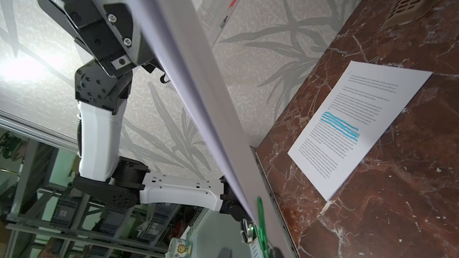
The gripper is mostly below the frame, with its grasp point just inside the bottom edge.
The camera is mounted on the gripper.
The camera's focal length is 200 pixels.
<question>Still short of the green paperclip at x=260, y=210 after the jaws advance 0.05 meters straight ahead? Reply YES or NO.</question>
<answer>NO</answer>
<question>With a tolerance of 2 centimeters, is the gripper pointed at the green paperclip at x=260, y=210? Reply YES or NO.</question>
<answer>YES</answer>
